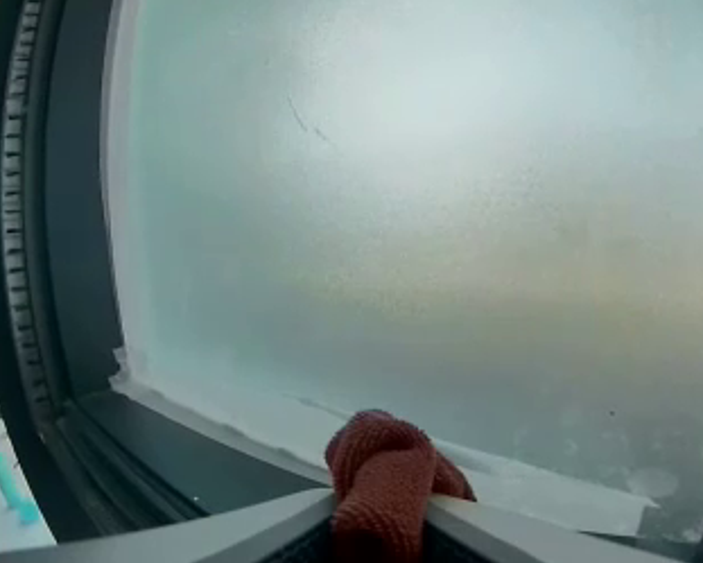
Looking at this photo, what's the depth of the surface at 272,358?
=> From the lens, the surface at 272,358 is about 162 mm away.
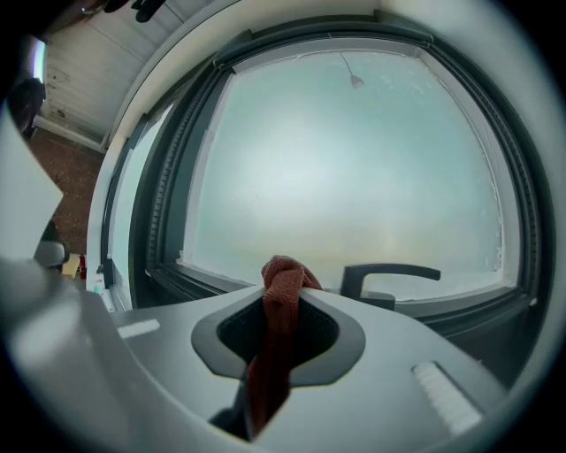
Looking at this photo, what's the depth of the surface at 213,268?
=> From the lens, the surface at 213,268 is about 262 mm away.
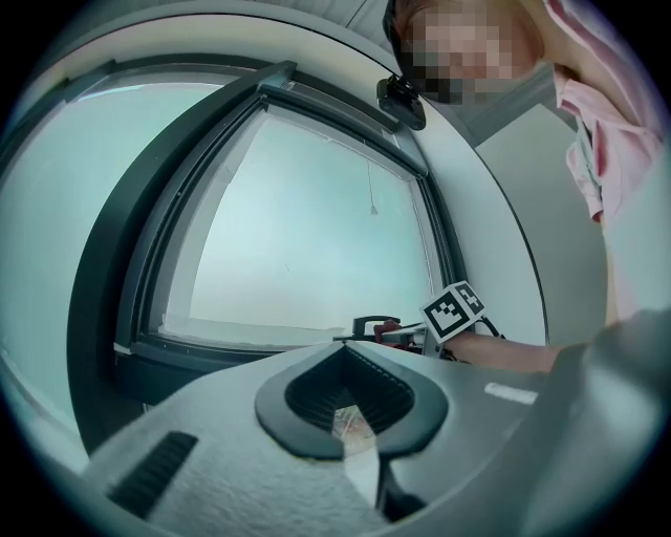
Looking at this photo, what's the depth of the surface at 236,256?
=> From the lens, the surface at 236,256 is about 291 mm away.
